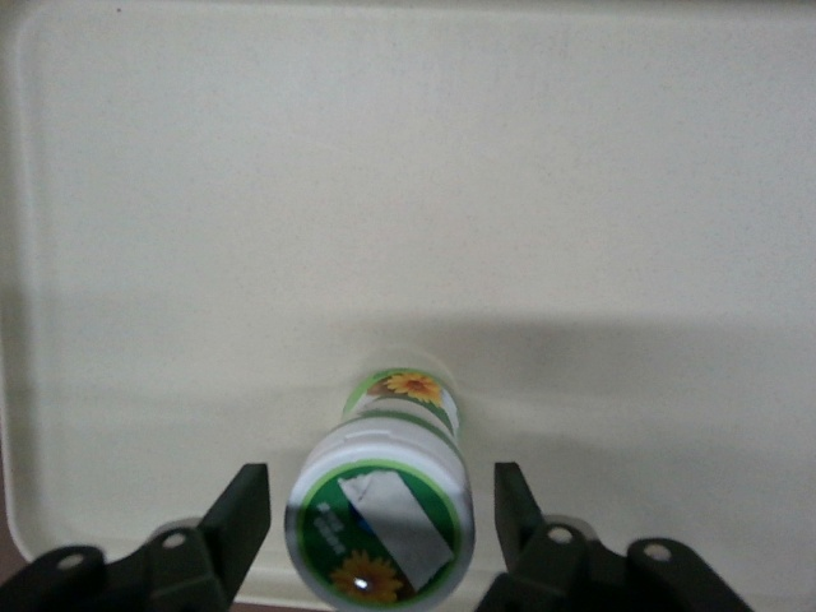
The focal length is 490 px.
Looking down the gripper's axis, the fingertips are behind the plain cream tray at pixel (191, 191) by 6.8cm.
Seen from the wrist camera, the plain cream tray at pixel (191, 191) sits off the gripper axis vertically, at 9.5cm up.
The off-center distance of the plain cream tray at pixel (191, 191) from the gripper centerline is 8.6cm left.
